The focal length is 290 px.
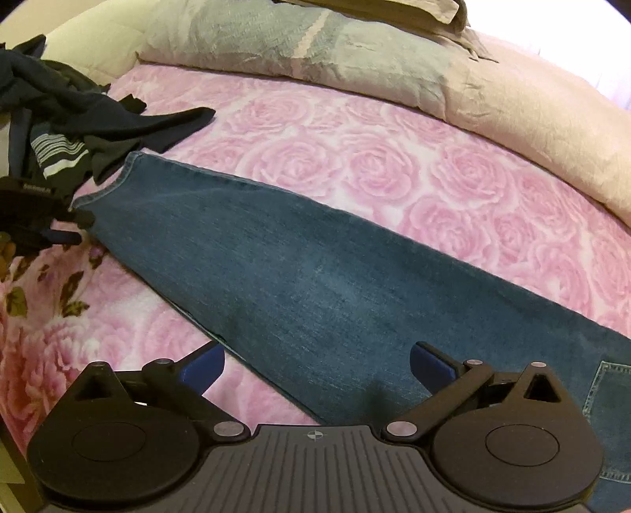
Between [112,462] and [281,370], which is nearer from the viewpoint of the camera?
[112,462]

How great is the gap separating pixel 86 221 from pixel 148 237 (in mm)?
108

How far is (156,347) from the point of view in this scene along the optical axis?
0.224 meters

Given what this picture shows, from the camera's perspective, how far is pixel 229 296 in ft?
0.814

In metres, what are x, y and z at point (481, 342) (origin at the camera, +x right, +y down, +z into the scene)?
(0.151, 0.066, 0.223)

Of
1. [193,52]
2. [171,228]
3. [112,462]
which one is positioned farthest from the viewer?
[193,52]

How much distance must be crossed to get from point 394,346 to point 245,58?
522 millimetres

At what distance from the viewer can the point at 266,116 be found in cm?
39.7

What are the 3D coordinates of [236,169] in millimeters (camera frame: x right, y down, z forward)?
(-92, -120, 336)

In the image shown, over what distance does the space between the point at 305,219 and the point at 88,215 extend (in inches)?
10.96

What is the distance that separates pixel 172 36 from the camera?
42.8 cm

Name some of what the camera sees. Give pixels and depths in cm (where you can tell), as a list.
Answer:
- pink rose blanket (355, 158): 34.5 cm
- grey-beige pillow (316, 51): 38.9 cm
- back pocket (607, 395)

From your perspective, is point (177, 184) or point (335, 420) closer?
point (335, 420)

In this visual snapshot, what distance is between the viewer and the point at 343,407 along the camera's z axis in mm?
203

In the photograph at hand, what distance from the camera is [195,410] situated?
2.49 inches

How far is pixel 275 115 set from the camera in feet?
1.303

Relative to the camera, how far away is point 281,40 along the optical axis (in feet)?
1.281

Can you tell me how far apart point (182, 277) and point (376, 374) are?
0.193 metres
